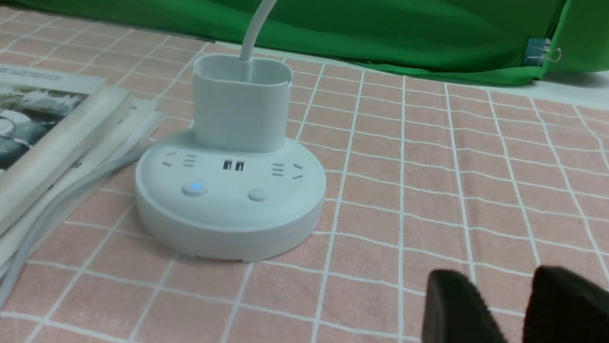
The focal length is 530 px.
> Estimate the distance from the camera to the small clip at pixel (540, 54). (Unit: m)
0.616 m
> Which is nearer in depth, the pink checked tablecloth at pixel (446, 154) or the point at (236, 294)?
the point at (236, 294)
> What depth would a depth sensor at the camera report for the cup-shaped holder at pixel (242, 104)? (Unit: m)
0.367 m
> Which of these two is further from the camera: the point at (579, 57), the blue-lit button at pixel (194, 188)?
the point at (579, 57)
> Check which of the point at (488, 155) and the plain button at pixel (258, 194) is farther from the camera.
the point at (488, 155)
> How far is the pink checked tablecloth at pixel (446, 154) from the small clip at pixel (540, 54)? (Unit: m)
0.235 m
